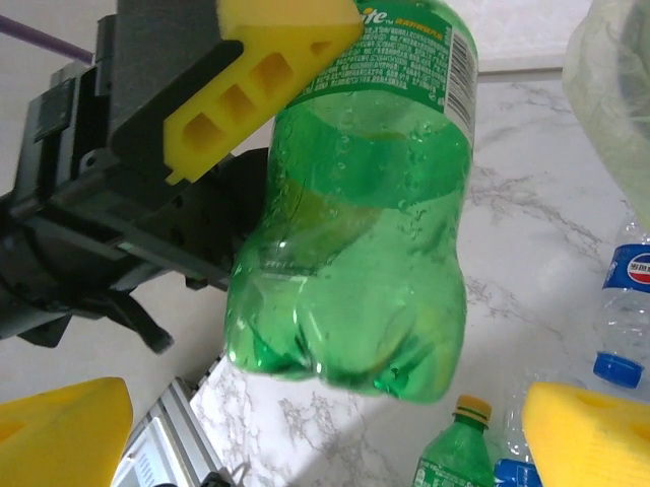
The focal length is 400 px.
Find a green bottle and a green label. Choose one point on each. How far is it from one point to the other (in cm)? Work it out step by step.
Green bottle: pixel (346, 296), depth ≈ 8.5 cm
Green label: pixel (409, 55), depth ≈ 10.0 cm
Difference across the image ≈ 6.1 cm
Depth difference = 10.0 − 8.5 = 1.5 cm
Total distance = √(difference across the image² + depth difference²) = √(6.1² + 1.5²) = 6.3 cm
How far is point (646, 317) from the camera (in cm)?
31.3
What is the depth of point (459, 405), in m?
0.36
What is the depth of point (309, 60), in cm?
9.9
